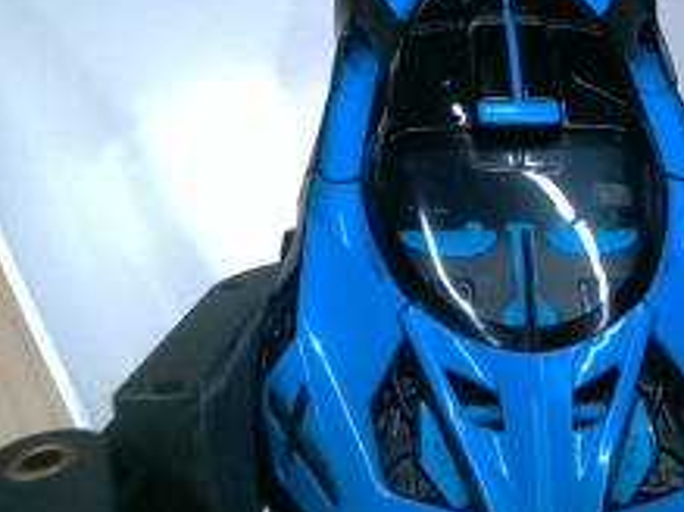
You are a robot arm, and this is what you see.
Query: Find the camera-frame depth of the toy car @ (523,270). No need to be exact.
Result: Depth: 3 inches.
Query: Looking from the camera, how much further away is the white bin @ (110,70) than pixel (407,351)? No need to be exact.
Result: Around 9 inches, I think.
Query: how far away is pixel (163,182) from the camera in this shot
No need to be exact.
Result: That's 12 inches.
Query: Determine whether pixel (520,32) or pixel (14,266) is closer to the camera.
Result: Pixel (520,32) is closest.
